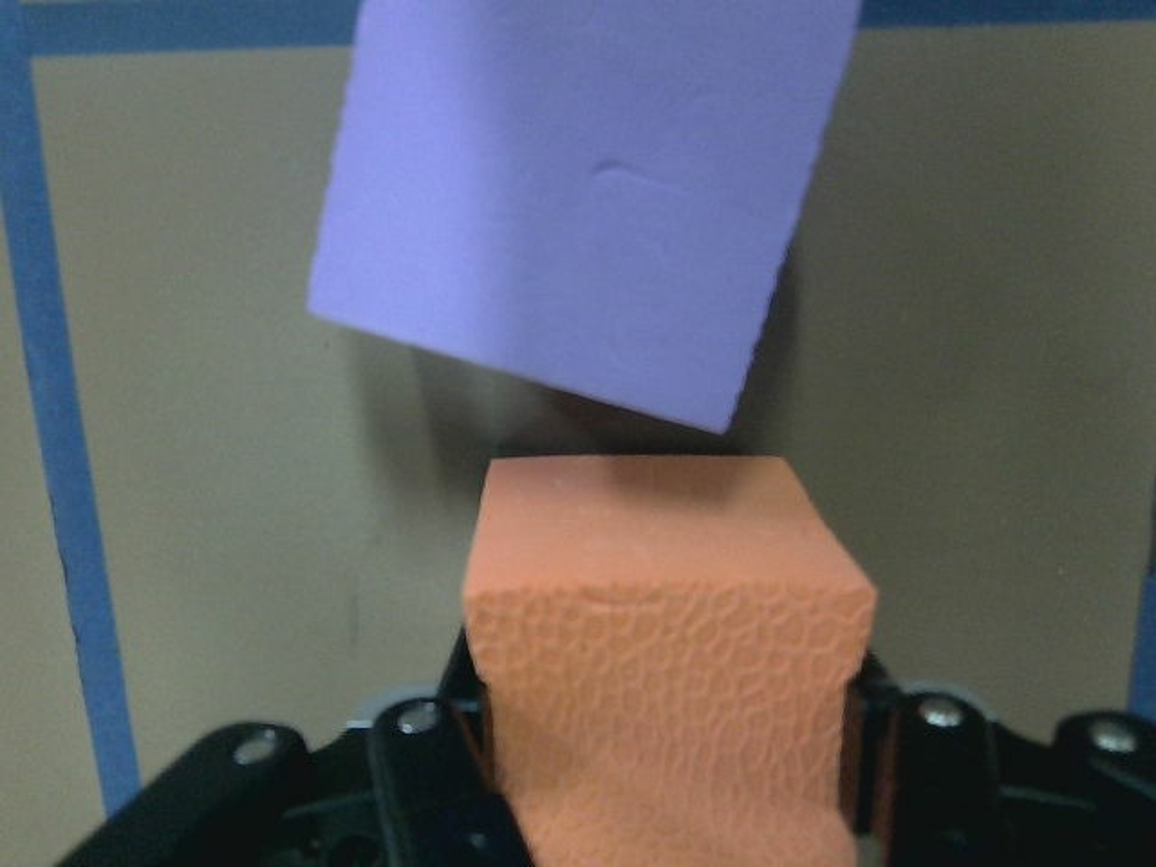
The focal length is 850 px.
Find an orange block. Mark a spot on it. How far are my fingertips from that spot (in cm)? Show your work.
Where the fingertips would meet: pixel (653, 636), depth ≈ 15.9 cm
Orange block: pixel (669, 609), depth ≈ 12.1 cm
Forward = object depth - fingertip depth = 12.1 - 15.9 = -3.8 cm
Right of the fingertips ≈ 0.0 cm
Down from the fingertips ≈ -1.3 cm
Straight-line distance = √(forward² + right² + down²) = √((-3.8)² + 0.0² + (-1.3)²) = 4.0 cm
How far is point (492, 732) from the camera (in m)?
0.125
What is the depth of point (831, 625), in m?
0.121
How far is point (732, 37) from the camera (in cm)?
10.2
